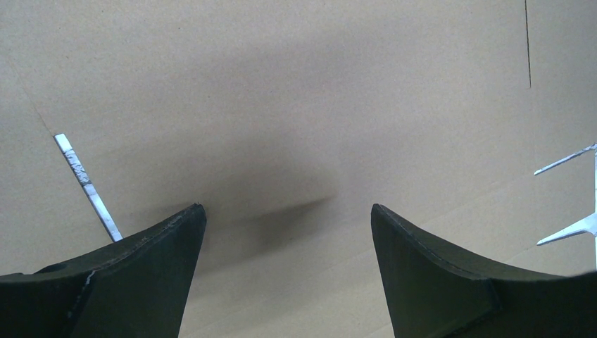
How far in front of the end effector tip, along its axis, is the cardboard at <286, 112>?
roughly 41 mm
